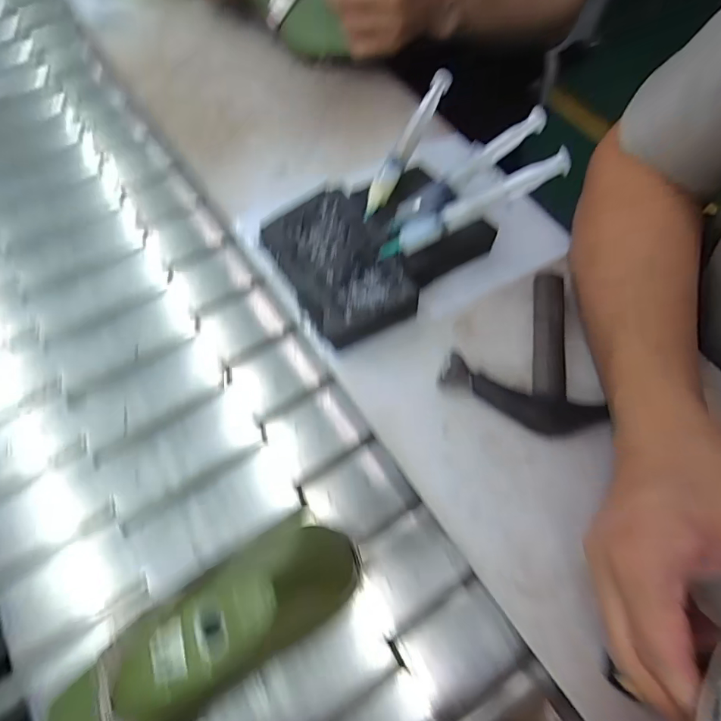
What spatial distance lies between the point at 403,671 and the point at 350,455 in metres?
0.16

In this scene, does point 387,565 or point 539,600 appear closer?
point 539,600

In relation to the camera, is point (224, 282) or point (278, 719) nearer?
point (278, 719)

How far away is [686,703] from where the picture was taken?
0.19 meters

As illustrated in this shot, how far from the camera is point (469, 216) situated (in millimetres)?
316

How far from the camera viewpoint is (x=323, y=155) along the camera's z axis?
0.43m

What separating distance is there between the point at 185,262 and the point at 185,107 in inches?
7.39

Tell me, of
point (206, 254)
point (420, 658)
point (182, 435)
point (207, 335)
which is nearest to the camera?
point (420, 658)

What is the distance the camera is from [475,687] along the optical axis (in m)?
0.30

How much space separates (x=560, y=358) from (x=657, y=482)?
0.12 metres

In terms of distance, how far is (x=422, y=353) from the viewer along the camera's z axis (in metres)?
0.34

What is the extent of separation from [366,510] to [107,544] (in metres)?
0.20

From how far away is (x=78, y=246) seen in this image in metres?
0.46

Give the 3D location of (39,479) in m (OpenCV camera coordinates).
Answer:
(-0.264, 0.097, 0.352)

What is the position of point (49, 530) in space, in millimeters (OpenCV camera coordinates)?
(-245, 134, 339)

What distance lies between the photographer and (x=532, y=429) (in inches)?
12.30

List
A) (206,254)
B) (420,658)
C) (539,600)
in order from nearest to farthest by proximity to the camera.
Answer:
1. (539,600)
2. (420,658)
3. (206,254)

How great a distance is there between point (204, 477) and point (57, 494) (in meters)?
0.12

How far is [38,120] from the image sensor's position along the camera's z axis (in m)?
0.57

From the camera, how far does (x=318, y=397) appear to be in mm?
383

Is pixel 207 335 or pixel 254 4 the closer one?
pixel 207 335

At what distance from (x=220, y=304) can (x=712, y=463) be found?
0.39 meters

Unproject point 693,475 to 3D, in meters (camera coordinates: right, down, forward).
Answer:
(0.161, 0.056, 0.207)
